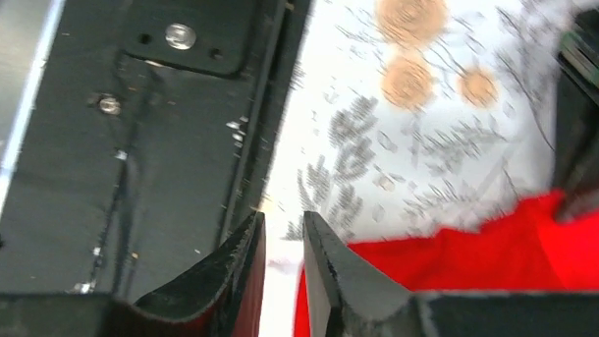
1. Suppose you drive the end effector forward by 1 centimetre. Would you still come up short of the red cloth @ (528,252)? Reply YES or NO.
YES
2. L/R offset to the red cloth @ (528,252) from the tips (centimetres)? A rough figure will do. Leave out the unit. Use signs: + is right.
13
